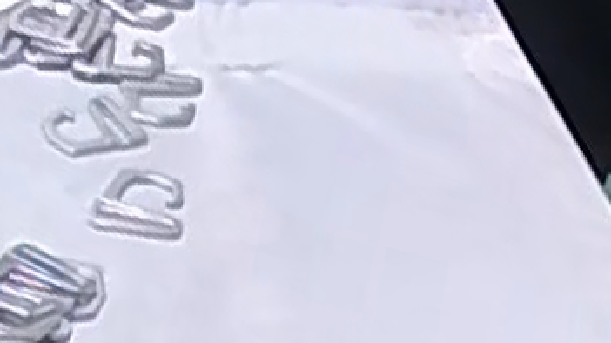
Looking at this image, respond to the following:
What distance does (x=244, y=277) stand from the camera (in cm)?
70.7

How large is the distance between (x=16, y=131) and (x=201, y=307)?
0.545 feet

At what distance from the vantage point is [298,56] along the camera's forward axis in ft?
2.90

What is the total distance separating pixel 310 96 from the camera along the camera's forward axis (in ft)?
2.76

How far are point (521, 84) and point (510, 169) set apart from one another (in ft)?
0.37

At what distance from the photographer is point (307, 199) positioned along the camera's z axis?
757 mm

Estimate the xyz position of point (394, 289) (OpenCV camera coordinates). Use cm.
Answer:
(4.6, 6.1, 70.4)

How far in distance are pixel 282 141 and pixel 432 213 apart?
102 millimetres

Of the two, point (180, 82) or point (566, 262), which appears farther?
point (180, 82)

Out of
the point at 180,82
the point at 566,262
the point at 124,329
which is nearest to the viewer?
the point at 124,329

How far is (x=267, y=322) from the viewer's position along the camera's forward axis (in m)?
0.68

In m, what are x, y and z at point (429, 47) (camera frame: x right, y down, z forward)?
(0.085, -0.085, 0.936)

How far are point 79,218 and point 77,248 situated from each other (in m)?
0.02

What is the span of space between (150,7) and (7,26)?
95 millimetres

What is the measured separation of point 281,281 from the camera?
706mm

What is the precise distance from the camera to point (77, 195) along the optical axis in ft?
2.40

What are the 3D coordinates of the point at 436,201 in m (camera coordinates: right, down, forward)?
(0.073, 0.017, 0.765)

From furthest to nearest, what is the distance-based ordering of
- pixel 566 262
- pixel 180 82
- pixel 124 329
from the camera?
pixel 180 82 > pixel 566 262 > pixel 124 329

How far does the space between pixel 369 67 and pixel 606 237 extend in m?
0.20

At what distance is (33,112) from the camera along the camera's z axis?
0.78 meters

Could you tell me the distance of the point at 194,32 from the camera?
90.4cm

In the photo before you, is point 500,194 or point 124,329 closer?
point 124,329
